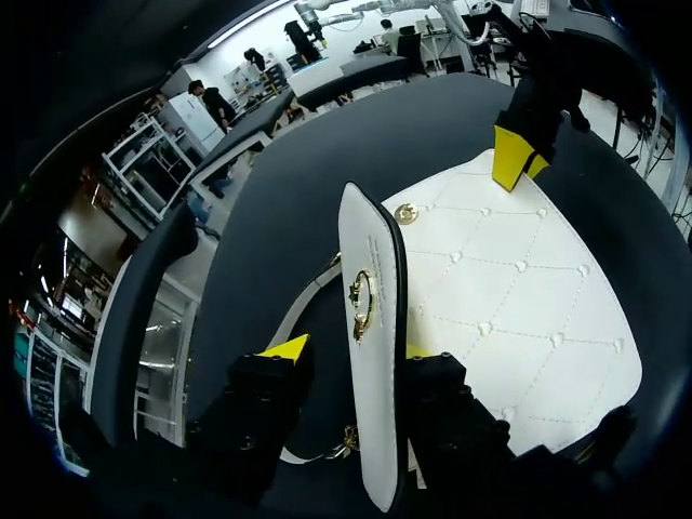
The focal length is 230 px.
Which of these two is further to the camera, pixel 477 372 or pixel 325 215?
pixel 325 215

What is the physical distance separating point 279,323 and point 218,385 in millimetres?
111

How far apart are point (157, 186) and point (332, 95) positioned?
312.7 centimetres

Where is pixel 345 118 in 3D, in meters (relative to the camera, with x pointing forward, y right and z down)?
(0.508, 0.000, -0.356)

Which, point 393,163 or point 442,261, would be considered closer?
point 442,261

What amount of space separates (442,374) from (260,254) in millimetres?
283

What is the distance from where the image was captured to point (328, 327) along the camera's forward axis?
0.641 feet

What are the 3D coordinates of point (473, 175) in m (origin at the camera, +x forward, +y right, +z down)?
(0.154, 0.102, -0.066)

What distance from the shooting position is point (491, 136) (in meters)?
0.25

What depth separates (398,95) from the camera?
0.49 m

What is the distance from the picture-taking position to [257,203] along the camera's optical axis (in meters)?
0.41

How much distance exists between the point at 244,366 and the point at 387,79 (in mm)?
1534

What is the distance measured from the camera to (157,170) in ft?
8.31

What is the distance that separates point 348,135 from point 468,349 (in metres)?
0.44

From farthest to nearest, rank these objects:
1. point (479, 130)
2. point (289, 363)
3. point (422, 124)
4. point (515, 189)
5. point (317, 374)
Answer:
point (422, 124) > point (479, 130) > point (317, 374) > point (515, 189) > point (289, 363)

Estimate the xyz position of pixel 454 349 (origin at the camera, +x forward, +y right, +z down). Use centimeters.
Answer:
(11.6, 6.4, 5.4)

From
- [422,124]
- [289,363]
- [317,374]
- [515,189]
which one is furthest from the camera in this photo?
[422,124]

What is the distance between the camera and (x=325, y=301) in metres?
0.21

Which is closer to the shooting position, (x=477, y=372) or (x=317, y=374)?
(x=477, y=372)

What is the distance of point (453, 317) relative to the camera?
0.12m

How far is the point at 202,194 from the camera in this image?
4.594 ft

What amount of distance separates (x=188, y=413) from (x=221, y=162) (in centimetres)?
144.7

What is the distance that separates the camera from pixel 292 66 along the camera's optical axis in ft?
12.02
